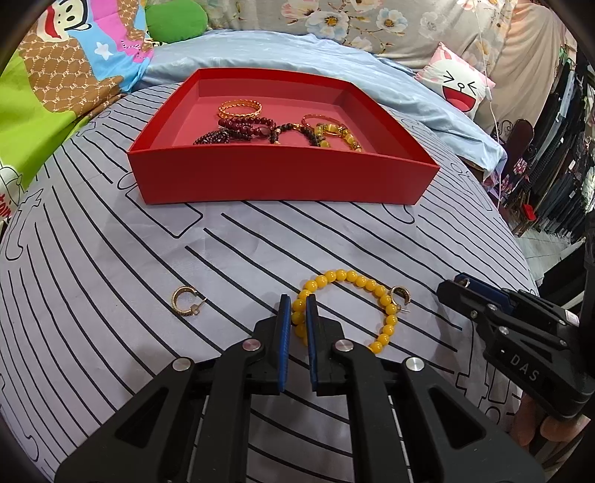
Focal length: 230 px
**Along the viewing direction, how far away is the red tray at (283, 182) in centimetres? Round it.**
15 cm

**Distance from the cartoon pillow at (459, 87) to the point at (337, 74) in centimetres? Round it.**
86 cm

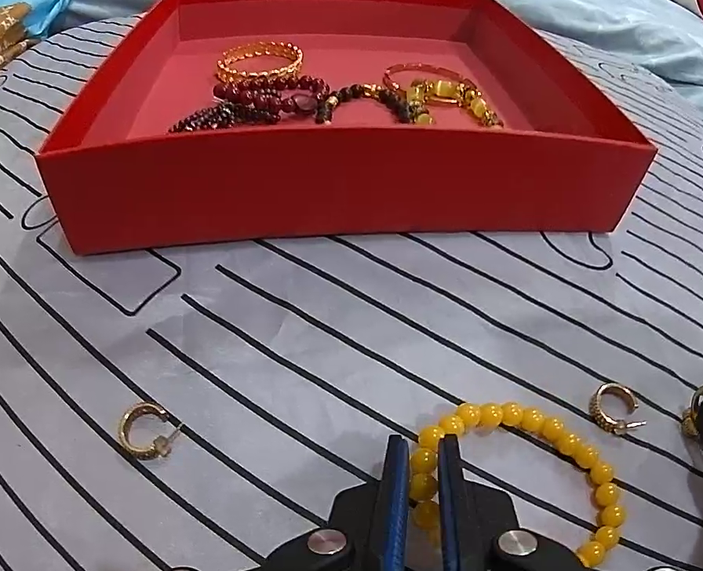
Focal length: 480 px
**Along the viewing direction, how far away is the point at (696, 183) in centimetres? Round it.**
25 cm

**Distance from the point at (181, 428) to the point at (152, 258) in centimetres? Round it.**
7 cm

